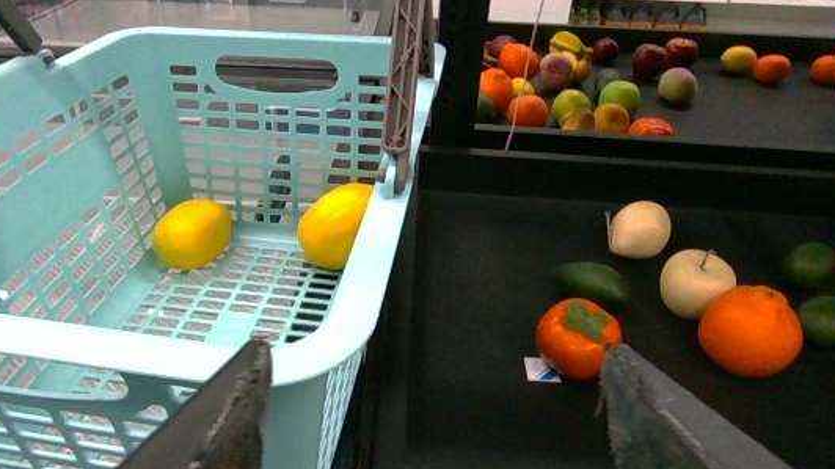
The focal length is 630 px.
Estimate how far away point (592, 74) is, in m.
1.60
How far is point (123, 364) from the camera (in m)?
0.19
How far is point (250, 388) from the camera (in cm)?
9.2
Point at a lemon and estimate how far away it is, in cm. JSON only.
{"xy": [193, 231], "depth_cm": 52.9}
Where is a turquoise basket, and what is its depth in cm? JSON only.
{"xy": [40, 341], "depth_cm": 20.1}
